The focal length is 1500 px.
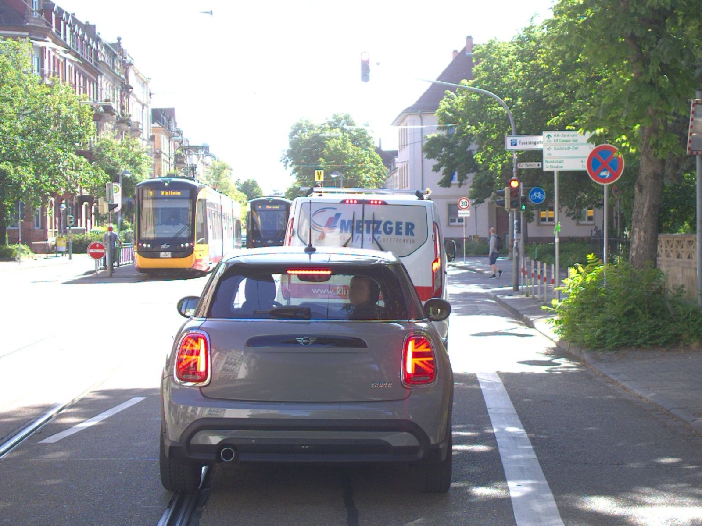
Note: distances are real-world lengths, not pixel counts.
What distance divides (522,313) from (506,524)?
23409 millimetres

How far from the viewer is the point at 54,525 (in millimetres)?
7863

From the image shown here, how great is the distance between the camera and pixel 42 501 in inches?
339

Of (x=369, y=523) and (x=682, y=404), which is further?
(x=682, y=404)

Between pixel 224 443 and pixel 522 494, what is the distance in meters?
1.91

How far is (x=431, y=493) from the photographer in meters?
8.63

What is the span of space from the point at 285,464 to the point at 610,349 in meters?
12.4

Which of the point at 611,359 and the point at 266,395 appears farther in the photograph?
the point at 611,359

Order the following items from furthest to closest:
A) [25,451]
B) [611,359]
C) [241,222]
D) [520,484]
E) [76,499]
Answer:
[241,222] → [611,359] → [25,451] → [520,484] → [76,499]

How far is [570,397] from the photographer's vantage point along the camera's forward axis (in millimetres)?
14951

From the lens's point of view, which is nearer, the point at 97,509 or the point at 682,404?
the point at 97,509

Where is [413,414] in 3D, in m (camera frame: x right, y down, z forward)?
(0.35, 0.83, 8.28)

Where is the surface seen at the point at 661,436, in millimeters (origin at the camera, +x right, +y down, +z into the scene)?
(2488, 1383, 12019)

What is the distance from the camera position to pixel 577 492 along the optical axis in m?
9.19

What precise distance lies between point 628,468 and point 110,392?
19.5ft

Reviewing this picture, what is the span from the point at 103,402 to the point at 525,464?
480 centimetres

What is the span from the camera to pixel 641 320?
66.1 ft

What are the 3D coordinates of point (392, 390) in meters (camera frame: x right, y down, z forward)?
(0.23, 0.70, 8.33)

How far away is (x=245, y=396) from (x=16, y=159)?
71.9 meters

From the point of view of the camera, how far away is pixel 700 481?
999 cm

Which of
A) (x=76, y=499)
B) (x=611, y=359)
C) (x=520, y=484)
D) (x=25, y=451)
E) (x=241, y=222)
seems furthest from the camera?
(x=241, y=222)

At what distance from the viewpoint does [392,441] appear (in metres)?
8.25

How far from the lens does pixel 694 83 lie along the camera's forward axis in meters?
21.1
